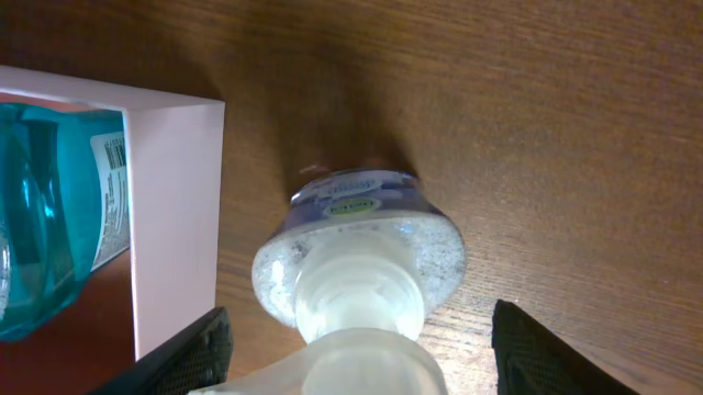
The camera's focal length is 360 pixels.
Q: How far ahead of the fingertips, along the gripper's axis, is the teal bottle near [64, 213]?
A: 0.035 metres
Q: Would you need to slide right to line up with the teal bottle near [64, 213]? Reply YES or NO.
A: NO
